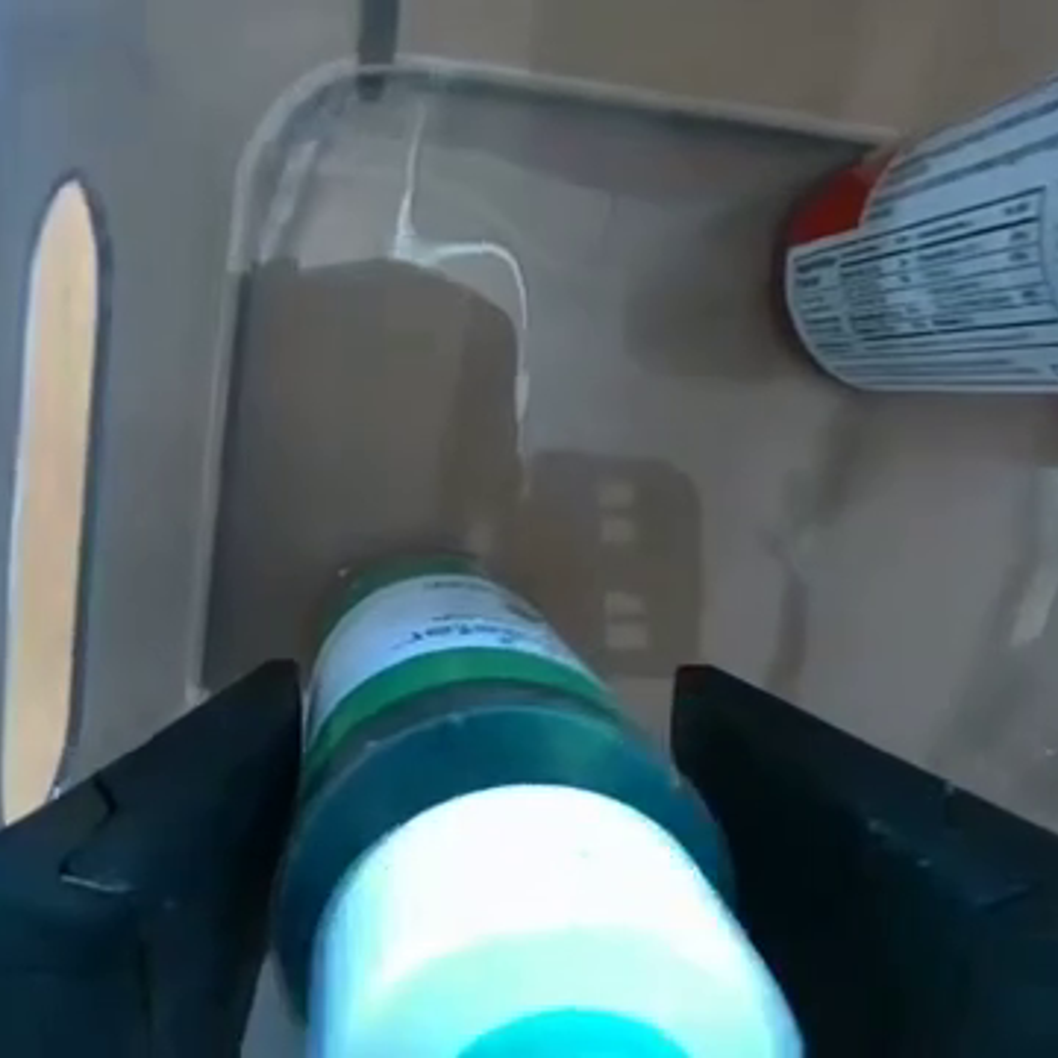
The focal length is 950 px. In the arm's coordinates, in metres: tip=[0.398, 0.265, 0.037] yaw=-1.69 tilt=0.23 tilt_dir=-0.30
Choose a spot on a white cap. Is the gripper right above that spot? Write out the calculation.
White cap: at (548, 906)
Where the gripper would land: (484, 704)
Error right in the image ≈ -0.004 m
Error up in the image ≈ 0.007 m (measured in the arm's xy plane; from this camera angle, the point appears below the landing spot)
Image right, in the arm's axes = (cos(yaw), sin(yaw)) = (cos(-1.69), sin(-1.69)) = (-0.119, -0.993)
Image up, in the arm's axes = (-sin(yaw), cos(yaw)) = (0.993, -0.119)
Move = error right × image right + error up × image up = -0.004 × (-0.119, -0.993) + 0.007 × (0.993, -0.119) = (0.007, 0.003) m
New position = tip + move = (0.398, 0.265) + (0.007, 0.003) = (0.405, 0.268) m
Length of the move = √(0.007² + 0.003²) = 0.008 m
Lined up (within 0.02 m)? 0.008 < 0.02, so yes
